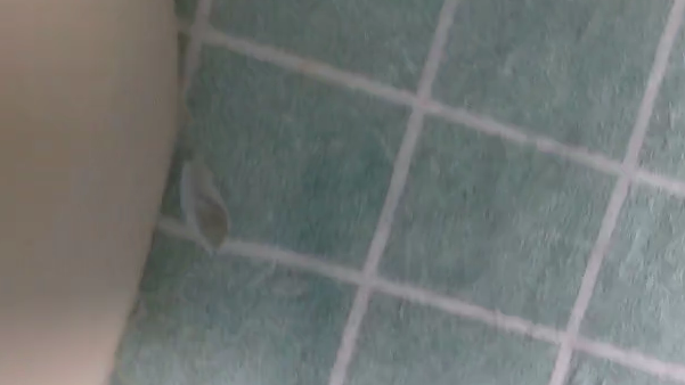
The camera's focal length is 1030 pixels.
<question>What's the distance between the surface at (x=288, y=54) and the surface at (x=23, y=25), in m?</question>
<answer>~0.058 m</answer>
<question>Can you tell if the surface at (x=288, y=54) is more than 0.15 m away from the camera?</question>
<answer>yes</answer>
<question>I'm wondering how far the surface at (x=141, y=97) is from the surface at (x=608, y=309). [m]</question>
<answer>~0.111 m</answer>
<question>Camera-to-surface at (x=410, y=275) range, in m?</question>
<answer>~0.230 m</answer>
